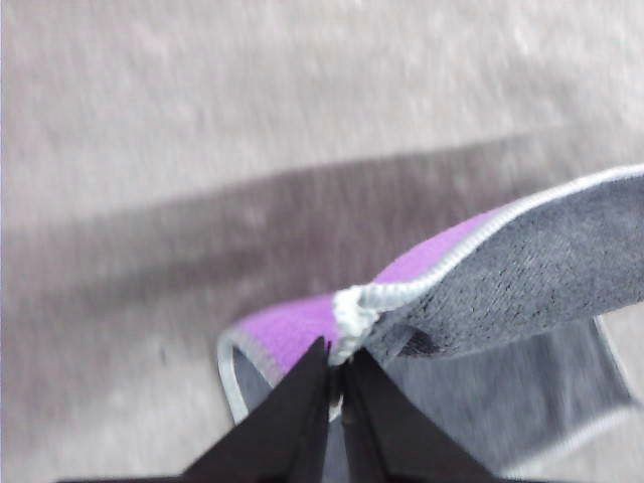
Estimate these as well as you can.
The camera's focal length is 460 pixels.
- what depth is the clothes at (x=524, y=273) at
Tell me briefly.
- Close to 7.3 inches.
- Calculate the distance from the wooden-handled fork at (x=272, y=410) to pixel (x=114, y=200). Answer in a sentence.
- I can't answer that: there isn't a wooden-handled fork in the photo.
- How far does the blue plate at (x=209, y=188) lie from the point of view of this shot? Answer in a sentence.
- This photo doesn't show any blue plate.
